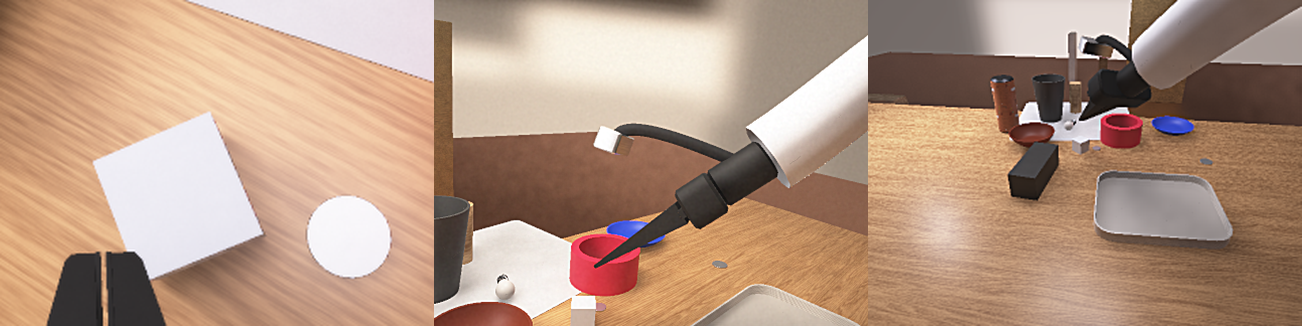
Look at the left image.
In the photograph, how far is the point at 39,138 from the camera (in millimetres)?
210

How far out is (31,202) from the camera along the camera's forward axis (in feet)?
0.683

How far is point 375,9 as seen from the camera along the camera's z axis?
0.673ft

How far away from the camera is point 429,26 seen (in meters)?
0.204

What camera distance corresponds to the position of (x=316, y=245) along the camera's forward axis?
200mm
